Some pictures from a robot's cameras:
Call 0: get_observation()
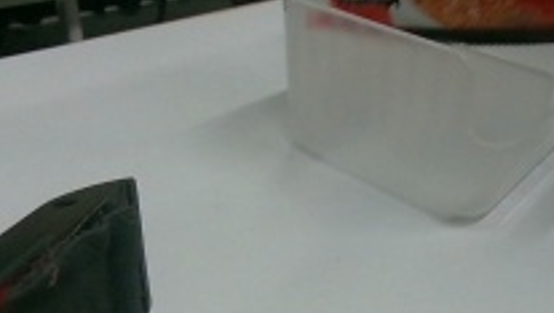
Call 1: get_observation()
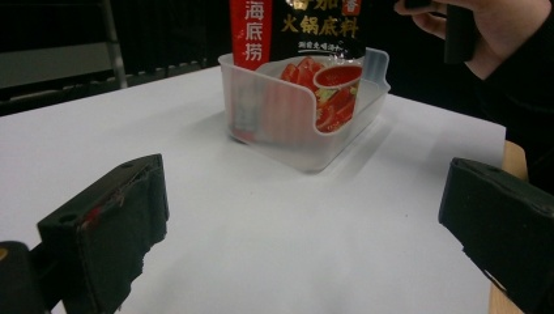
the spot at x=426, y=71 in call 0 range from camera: 256 millimeters
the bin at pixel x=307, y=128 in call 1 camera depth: 267 millimeters
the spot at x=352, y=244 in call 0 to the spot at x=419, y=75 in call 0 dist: 85 millimeters
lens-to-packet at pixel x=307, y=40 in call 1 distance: 288 millimeters
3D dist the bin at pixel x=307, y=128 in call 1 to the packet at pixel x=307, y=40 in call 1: 95 millimeters
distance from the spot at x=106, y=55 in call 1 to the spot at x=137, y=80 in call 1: 648 millimeters
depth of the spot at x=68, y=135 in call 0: 356 millimeters
